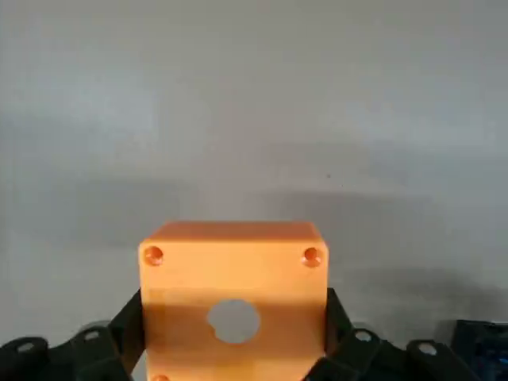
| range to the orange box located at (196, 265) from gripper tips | 4 centimetres. |
